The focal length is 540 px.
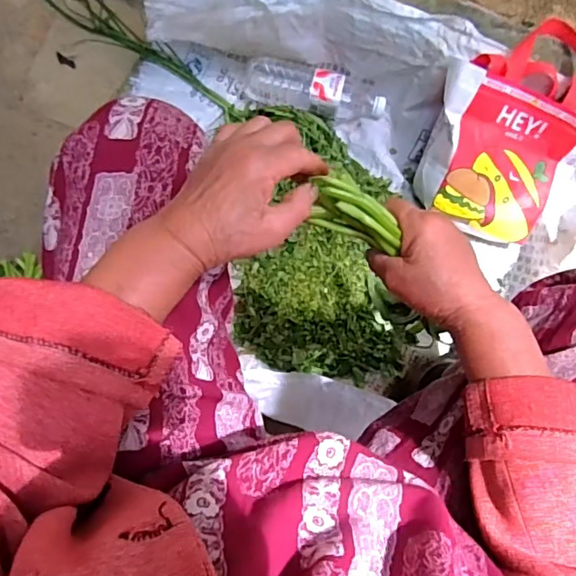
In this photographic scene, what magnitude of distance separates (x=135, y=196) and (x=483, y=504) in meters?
0.316

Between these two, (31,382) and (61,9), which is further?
(61,9)

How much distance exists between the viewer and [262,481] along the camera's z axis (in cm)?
30.4

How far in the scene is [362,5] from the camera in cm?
75.6

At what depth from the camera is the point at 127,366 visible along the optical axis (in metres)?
0.328

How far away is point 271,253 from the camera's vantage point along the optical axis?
814 millimetres

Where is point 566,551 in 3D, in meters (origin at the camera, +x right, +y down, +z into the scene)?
(0.165, 0.157, 0.309)

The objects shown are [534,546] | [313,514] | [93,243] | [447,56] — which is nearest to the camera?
[313,514]

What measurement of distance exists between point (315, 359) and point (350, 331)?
0.067 meters

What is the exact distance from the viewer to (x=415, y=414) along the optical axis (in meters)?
0.458

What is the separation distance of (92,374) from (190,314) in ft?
0.366

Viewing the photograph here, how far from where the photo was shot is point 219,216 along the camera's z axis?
1.129ft

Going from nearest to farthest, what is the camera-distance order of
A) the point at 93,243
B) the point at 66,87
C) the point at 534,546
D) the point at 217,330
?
the point at 534,546
the point at 93,243
the point at 217,330
the point at 66,87

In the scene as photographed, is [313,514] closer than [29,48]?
Yes

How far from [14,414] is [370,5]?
698 millimetres

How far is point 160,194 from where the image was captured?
0.388 metres

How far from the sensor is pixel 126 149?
38.3 cm

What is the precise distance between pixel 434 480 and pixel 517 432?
8.1cm

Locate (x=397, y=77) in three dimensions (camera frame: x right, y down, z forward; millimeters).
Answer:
(167, -320, 823)

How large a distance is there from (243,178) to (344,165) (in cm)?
54.6

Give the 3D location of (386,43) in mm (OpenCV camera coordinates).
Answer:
(143, -355, 786)

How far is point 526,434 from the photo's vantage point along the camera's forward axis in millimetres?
338

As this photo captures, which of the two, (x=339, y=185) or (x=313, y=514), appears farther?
(x=339, y=185)
